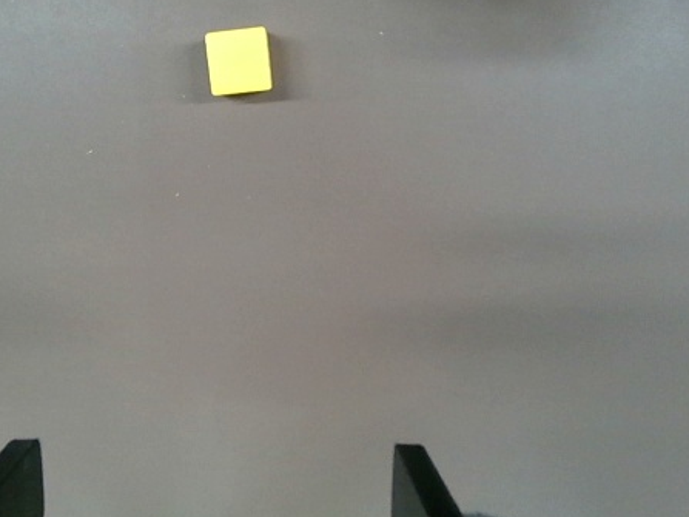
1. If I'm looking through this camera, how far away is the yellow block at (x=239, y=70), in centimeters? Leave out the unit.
48.5
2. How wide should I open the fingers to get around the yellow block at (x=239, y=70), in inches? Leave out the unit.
1.9
